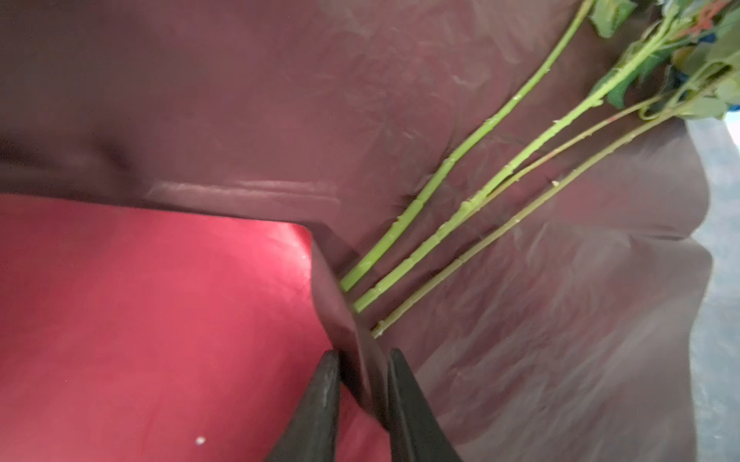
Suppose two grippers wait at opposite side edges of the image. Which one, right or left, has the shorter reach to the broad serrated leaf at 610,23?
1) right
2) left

1

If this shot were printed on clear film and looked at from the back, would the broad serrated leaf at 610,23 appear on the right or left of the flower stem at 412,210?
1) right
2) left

2

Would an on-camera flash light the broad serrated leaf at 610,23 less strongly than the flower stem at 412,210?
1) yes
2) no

1

